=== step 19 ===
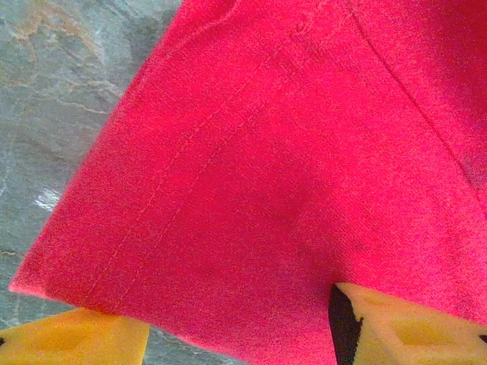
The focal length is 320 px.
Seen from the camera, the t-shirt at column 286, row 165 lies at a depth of 3.5 inches.
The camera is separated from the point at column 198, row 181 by 3.4 inches.
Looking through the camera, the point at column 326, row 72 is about 3.3 inches away.
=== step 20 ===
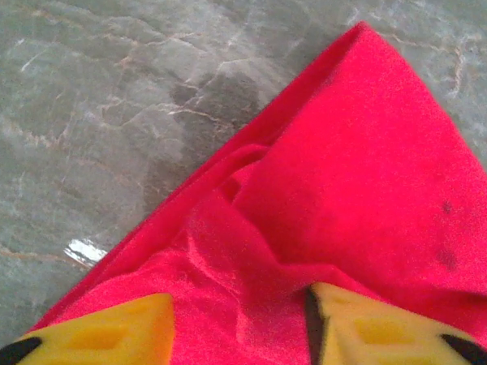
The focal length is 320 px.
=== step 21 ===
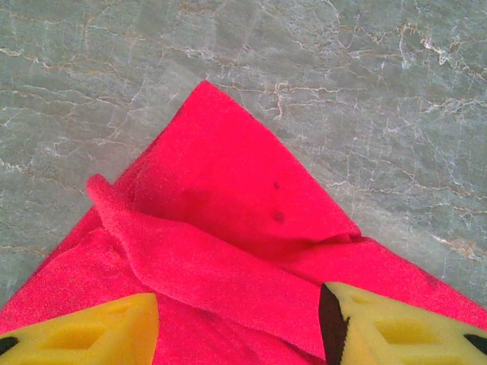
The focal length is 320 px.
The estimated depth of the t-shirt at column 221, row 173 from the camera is 7.1 inches.
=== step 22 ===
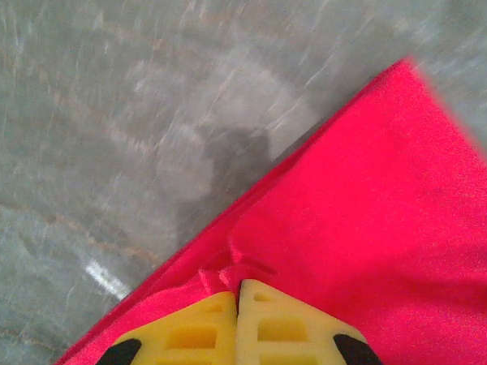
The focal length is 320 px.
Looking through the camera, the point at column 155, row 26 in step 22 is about 5.1 inches away.
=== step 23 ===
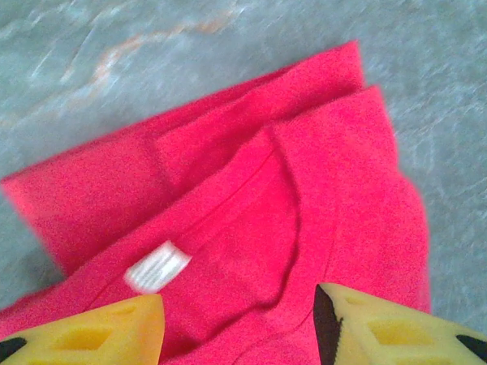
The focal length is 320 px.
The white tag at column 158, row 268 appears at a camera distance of 5.9 inches.
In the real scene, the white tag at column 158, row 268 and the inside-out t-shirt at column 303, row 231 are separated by 3.1 inches, point to point.
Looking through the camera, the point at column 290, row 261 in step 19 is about 3.9 inches away.
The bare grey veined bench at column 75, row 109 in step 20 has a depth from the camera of 4.4 inches.
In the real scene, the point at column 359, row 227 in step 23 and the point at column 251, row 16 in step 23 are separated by 5.2 inches, point to point.
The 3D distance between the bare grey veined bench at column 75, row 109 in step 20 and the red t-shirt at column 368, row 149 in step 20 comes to 4.0 inches.
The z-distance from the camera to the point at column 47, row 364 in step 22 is 5.7 inches.
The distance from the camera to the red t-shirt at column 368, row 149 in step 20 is 4.0 inches.
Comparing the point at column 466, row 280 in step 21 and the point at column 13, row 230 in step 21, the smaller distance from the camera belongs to the point at column 13, row 230 in step 21.
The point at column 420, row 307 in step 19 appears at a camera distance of 2.9 inches.
